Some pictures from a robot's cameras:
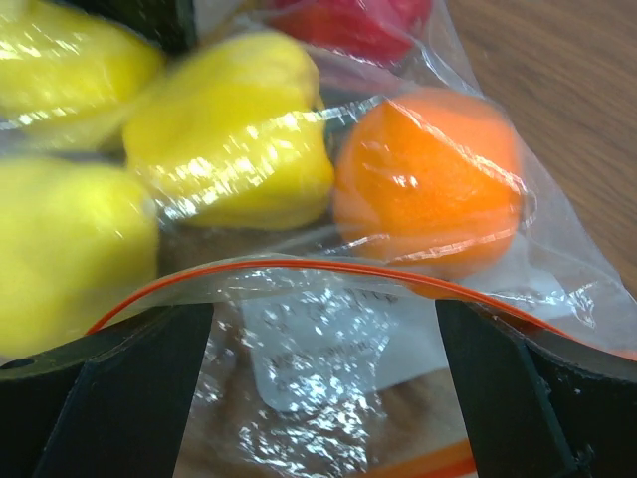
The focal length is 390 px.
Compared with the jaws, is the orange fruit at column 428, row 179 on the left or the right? Relative to the gripper, the orange fruit at column 428, row 179 is on the right.
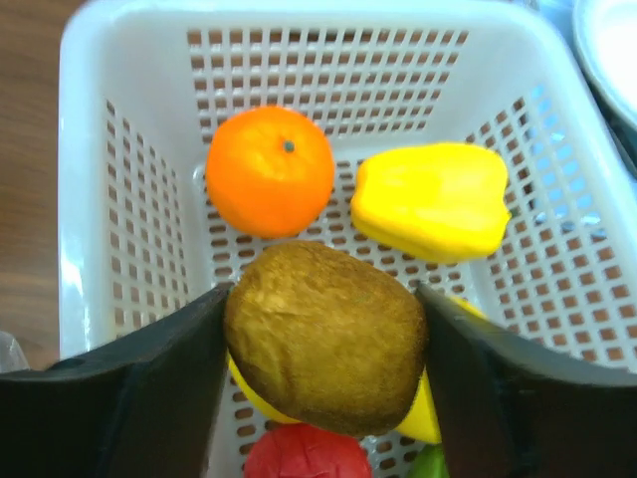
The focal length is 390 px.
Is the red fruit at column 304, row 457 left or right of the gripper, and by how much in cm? To line the gripper up with the red fruit at column 304, row 457, it needs to move 0.9 cm left.
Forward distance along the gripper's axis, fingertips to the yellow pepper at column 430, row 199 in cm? Along where the gripper points, the separation between its tips and the yellow pepper at column 430, row 199 is 8.5 cm.
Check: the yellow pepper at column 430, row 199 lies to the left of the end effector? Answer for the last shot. no
